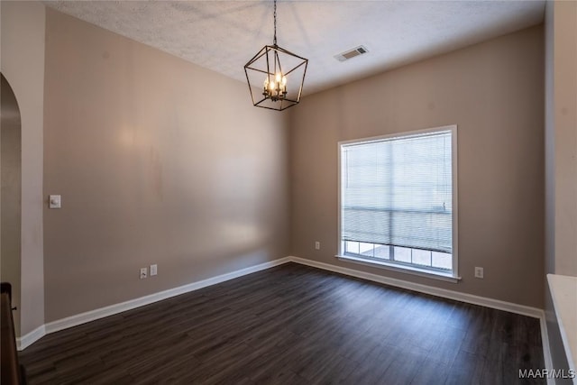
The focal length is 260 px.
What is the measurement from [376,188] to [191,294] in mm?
2998

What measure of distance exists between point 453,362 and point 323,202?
2.86 meters

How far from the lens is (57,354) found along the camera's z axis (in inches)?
84.9

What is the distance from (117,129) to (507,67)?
435 centimetres

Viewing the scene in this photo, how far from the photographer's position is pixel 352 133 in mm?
4191

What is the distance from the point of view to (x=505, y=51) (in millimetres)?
2910

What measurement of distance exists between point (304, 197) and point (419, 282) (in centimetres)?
228

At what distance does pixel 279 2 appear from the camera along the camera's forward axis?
242cm

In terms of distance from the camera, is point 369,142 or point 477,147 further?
point 369,142

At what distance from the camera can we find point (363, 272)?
4.05 meters

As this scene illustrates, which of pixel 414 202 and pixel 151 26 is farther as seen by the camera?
pixel 414 202

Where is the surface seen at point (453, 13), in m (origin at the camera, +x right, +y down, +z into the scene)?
(1.61, -1.75, 2.58)

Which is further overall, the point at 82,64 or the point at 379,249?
the point at 379,249

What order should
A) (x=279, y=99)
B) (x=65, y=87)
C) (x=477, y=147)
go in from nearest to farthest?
(x=279, y=99)
(x=65, y=87)
(x=477, y=147)

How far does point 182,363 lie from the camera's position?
2072 mm

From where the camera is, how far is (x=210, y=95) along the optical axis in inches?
148

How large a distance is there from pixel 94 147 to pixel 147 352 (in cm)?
207

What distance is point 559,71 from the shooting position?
5.96ft

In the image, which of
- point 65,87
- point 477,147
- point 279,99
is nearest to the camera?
point 279,99

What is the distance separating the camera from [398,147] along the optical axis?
3.74 m

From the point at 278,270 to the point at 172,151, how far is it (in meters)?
2.48

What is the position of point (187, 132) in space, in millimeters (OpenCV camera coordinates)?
(-1353, -806, 3508)

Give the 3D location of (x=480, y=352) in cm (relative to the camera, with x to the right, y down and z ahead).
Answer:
(160, 133, 219)
